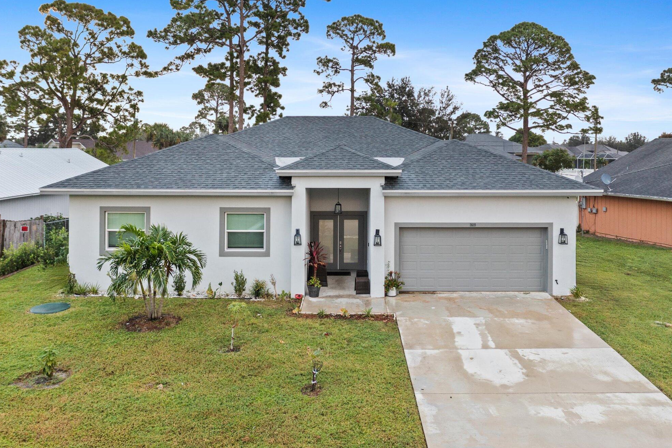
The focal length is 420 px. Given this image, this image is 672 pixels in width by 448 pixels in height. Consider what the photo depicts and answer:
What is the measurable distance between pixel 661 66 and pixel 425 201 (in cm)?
4164

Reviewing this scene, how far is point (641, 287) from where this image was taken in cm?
1223

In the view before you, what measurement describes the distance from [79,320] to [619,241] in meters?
22.9

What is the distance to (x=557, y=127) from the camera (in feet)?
99.3

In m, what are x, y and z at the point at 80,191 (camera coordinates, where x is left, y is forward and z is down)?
(6.77, 11.11, -0.85)

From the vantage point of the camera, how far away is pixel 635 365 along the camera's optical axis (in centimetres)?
701

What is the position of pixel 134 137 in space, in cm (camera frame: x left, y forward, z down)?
(1687, 3514, -727)

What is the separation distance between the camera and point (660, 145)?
25.5 meters

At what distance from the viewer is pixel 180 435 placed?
502 centimetres

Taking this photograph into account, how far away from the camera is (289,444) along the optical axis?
192 inches

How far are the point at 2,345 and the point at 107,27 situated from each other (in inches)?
1351

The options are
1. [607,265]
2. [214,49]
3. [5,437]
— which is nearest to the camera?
[5,437]

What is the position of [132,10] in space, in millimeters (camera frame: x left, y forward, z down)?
(12656, 26077, -13284)

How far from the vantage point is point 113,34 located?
3430 cm

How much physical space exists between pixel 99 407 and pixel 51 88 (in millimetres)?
35707

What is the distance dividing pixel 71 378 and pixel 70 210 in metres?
6.59

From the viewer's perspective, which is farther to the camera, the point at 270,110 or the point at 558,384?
the point at 270,110

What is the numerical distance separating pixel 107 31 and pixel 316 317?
35.3 meters

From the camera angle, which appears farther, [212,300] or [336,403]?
[212,300]

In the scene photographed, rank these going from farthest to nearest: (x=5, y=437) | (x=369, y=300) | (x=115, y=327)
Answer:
(x=369, y=300), (x=115, y=327), (x=5, y=437)

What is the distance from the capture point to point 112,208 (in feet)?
37.8

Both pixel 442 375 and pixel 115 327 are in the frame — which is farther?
pixel 115 327

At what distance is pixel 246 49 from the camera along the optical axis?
24.7 meters
